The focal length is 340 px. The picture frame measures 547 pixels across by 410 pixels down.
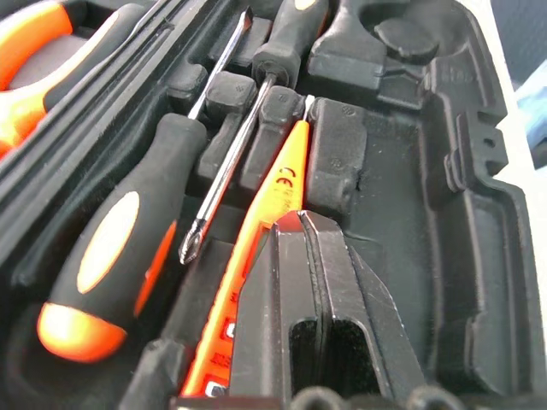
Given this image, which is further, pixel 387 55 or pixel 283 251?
pixel 387 55

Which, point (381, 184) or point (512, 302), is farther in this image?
point (381, 184)

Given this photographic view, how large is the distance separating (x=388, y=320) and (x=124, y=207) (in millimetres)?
74

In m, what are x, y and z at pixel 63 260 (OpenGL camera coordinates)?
(-0.058, -0.015, -0.092)

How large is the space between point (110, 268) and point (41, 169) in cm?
4.0

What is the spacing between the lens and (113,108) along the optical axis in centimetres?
11.2

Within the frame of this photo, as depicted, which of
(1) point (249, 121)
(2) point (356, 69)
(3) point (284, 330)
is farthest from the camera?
(2) point (356, 69)

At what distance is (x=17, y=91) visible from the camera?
0.115 metres

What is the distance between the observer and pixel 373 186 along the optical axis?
5.24 inches

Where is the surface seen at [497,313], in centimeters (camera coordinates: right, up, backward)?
(6.1, -2.9, -9.0)

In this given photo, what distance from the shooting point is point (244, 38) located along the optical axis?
171 millimetres

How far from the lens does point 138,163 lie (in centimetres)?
11.4

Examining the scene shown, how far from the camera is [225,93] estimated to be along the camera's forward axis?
131 millimetres

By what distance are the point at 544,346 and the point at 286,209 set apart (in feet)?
0.247

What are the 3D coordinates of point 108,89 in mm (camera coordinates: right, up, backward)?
(-59, 42, -120)

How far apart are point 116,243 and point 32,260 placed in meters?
0.022

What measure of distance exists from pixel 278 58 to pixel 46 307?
12.3cm

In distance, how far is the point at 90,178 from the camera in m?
0.103

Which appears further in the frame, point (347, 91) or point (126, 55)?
point (347, 91)

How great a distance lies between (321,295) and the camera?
0.062 metres

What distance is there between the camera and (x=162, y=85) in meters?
0.131

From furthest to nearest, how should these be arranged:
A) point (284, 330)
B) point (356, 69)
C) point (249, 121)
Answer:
point (356, 69) → point (249, 121) → point (284, 330)
